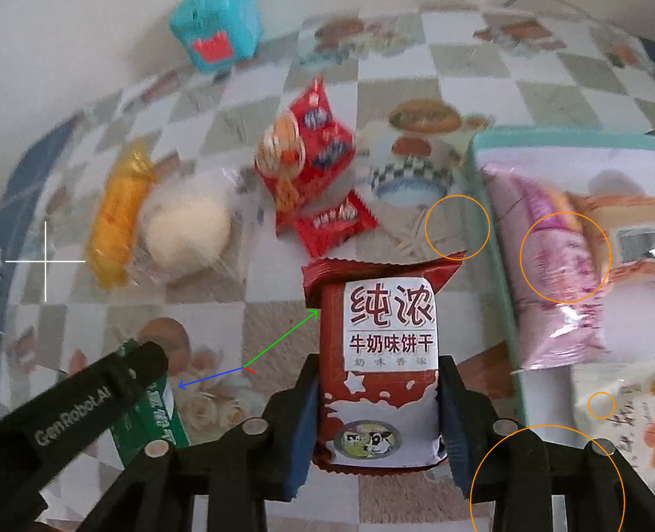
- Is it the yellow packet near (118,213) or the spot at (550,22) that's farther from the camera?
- the spot at (550,22)
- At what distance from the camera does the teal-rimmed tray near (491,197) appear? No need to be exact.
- 151 millimeters
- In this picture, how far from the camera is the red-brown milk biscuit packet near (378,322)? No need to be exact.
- 103 millimeters
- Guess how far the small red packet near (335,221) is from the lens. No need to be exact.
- 188 millimeters
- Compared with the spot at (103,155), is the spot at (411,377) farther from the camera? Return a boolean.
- false
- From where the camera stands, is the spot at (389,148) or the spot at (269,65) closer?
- the spot at (389,148)
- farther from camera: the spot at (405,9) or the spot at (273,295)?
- the spot at (405,9)
